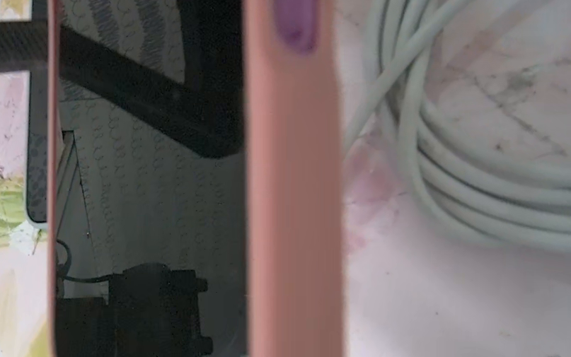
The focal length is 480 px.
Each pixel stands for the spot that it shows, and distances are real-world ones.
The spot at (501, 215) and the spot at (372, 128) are 0.05 meters apart.
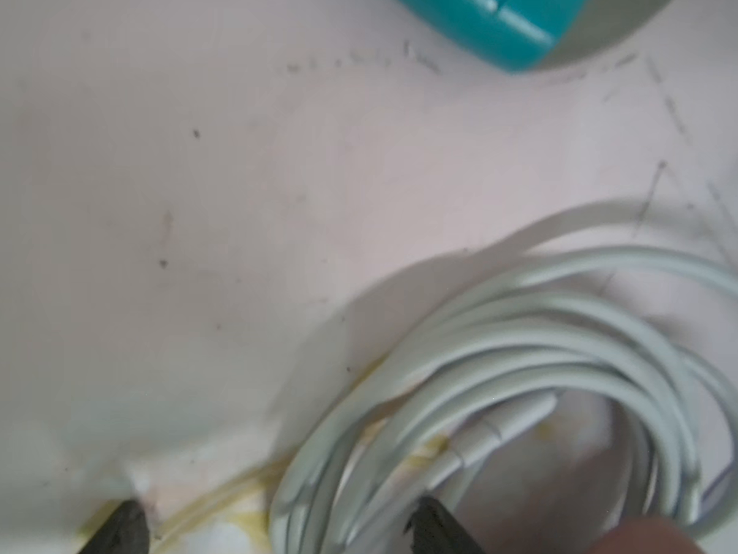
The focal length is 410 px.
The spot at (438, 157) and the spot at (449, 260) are 0.02 meters apart.
